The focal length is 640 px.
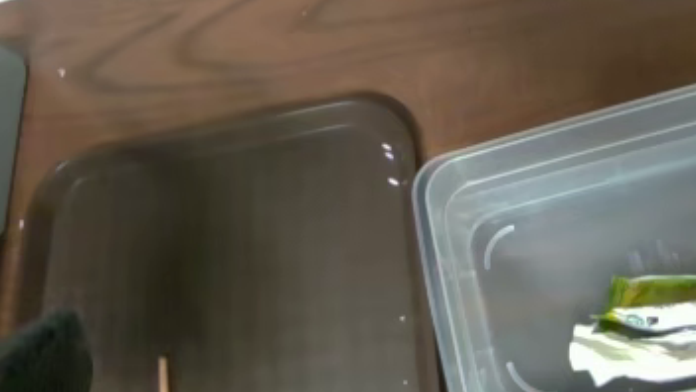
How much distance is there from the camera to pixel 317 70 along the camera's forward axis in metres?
0.472

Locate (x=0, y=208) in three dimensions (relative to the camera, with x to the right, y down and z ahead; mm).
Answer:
(-270, 9, 525)

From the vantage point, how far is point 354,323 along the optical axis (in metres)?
0.409

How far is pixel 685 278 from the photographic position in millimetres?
337

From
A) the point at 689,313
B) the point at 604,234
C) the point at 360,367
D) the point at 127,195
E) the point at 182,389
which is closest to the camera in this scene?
the point at 689,313

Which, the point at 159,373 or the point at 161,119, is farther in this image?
the point at 161,119

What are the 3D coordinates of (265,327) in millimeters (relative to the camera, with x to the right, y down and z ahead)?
(-52, 84, 429)

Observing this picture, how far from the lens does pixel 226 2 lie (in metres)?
0.520

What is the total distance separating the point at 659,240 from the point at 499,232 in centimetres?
9.2

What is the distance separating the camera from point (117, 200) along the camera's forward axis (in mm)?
496

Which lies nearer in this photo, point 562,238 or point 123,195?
point 562,238

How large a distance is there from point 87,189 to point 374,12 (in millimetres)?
257

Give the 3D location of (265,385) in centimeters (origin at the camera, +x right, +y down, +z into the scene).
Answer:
(-5.0, 11.7, 41.8)

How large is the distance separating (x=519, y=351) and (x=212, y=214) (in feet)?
0.748

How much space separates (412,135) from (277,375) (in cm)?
17.6

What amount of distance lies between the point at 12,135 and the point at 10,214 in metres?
0.068

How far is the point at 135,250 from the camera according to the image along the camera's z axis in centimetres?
47.9

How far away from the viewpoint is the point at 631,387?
0.340m

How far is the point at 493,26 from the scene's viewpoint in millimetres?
435

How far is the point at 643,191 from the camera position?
0.368 metres

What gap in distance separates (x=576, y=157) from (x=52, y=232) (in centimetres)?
38.6

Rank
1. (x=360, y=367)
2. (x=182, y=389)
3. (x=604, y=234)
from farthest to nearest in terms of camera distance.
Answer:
1. (x=182, y=389)
2. (x=360, y=367)
3. (x=604, y=234)
